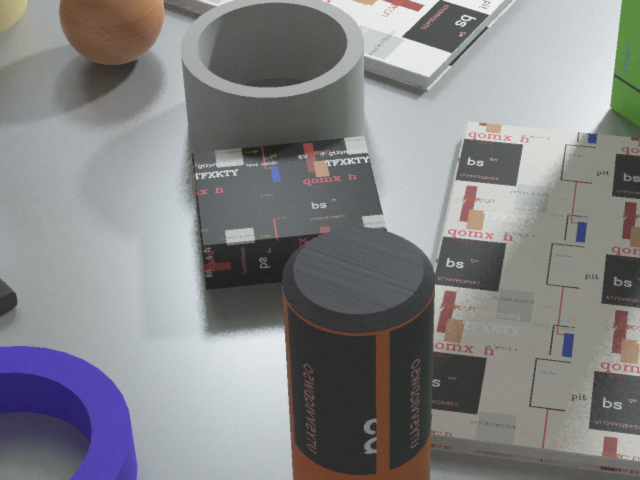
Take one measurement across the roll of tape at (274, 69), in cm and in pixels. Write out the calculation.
True span ≈ 9.0 cm
Opposite edges: (183, 79), (363, 61)
Span in pixels = √((363 − 183)² + (79 − 61)²) = 181 px
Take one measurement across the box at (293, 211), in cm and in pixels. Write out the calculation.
True span ≈ 8.4 cm
Opposite edges: (199, 221), (379, 202)
Span in pixels = √((379 − 199)² + (221 − 202)²) = 181 px
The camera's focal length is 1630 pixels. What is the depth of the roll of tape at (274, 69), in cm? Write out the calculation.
Distance = focal length × true span ÷ span in pixels = 1630 × 9.0 ÷ 181 = 81.0 cm
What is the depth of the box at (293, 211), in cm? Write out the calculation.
Distance = focal length × true span ÷ span in pixels = 1630 × 8.4 ÷ 181 = 75.6 cm
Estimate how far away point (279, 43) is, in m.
0.864
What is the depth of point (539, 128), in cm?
82.4
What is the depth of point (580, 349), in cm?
70.4
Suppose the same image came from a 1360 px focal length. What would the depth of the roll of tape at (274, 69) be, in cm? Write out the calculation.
Distance = focal length × true span ÷ span in pixels = 1360 × 9.0 ÷ 181 = 67.6 cm
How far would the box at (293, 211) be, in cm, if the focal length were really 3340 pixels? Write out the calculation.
Distance = focal length × true span ÷ span in pixels = 3340 × 8.4 ÷ 181 = 155.0 cm
